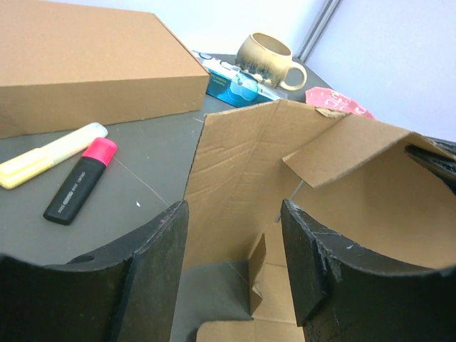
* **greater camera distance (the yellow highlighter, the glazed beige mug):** glazed beige mug
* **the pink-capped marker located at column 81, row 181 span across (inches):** 1.1
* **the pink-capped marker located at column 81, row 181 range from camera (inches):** 10.6
